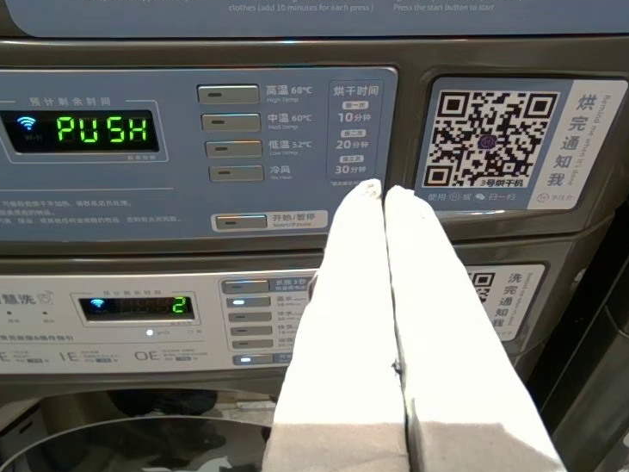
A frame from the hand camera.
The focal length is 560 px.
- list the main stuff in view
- two control panels, buttons, digital displays, QR code stickers, white gripper fingers
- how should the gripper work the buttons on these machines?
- press gently, one at a time
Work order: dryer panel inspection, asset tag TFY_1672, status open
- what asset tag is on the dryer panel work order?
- The asset tag is TFY_1672.
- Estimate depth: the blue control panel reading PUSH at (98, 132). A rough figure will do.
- 271 millimetres.
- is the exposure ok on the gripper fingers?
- no, they're blown out white
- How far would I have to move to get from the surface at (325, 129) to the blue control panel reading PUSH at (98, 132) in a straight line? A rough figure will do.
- 108 millimetres.
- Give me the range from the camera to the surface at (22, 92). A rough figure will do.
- 256 millimetres.
